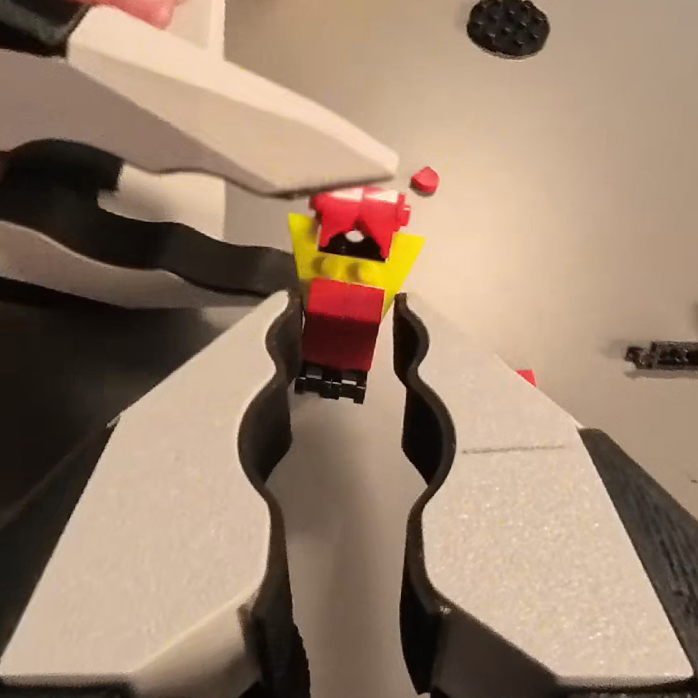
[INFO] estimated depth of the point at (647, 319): 20.4 centimeters.
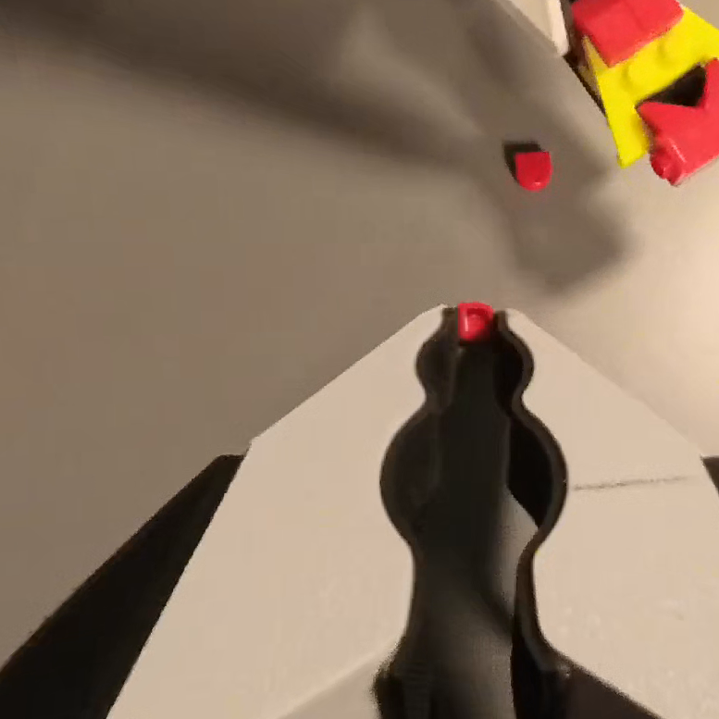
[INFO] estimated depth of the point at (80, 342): 16.2 centimeters.
